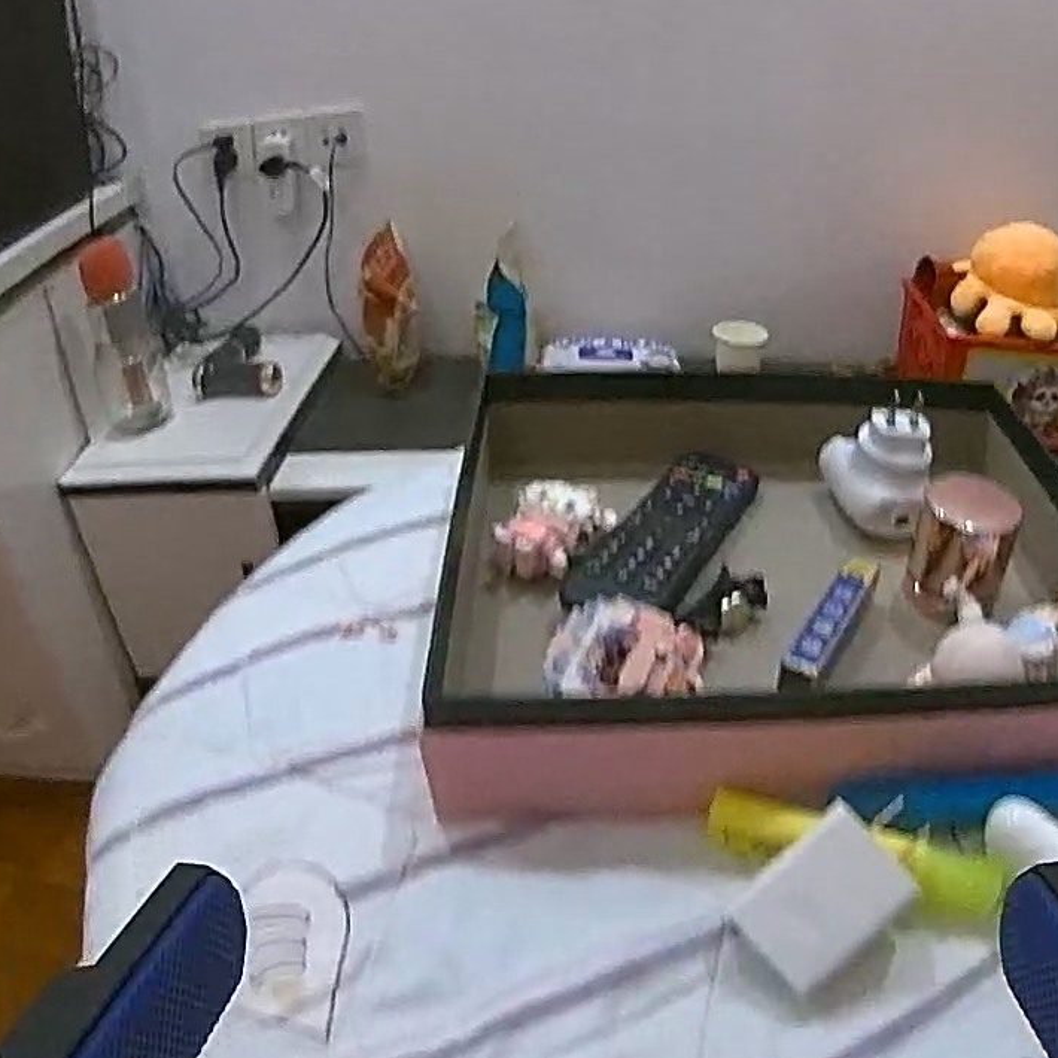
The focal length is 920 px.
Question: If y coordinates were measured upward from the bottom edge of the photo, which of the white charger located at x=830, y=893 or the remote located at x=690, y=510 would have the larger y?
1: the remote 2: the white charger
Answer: 1

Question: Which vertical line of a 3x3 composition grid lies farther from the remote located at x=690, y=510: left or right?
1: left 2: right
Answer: 1

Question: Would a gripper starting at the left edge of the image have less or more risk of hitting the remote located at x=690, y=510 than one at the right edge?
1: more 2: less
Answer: 2

